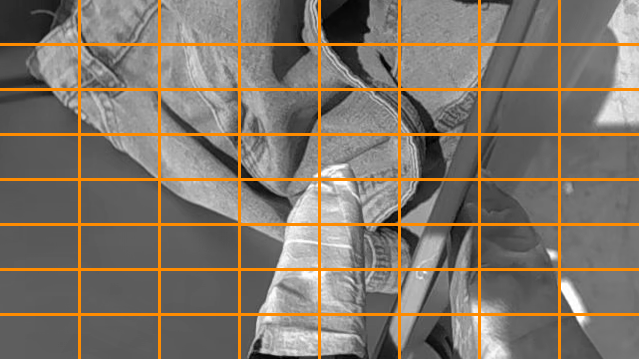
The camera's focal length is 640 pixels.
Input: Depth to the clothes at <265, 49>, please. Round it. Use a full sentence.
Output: The range from the camera to the clothes at <265, 49> is 0.31 m.
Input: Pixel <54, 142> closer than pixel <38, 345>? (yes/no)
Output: No
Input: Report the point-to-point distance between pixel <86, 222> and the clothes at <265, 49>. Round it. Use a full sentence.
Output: The actual distance between pixel <86, 222> and the clothes at <265, 49> is close to 0.12 m.
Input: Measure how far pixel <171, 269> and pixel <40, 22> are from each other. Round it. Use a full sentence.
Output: The distance from pixel <171, 269> to pixel <40, 22> is 0.20 m.
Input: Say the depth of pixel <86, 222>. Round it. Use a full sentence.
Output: The z-distance from the camera to pixel <86, 222> is 0.30 m.
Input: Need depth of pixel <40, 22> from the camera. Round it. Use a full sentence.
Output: The z-distance from the camera to pixel <40, 22> is 0.40 m.
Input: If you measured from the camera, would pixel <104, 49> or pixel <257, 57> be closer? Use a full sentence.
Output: Looking at pixel <104, 49> and pixel <257, 57>, what sits nearer the lens is pixel <257, 57>.
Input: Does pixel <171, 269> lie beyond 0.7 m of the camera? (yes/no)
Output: No
